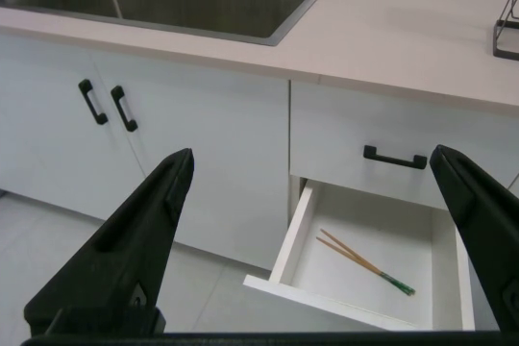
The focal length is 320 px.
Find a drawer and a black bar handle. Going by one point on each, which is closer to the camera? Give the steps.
Drawer: at (401, 234), depth: about 75.0 cm
Black bar handle: at (85, 85), depth: about 62.5 cm
Comparison: 62.5 < 75.0
Closer to the camera: black bar handle
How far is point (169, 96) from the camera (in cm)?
58.8
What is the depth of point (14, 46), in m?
0.625
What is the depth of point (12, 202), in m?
1.205
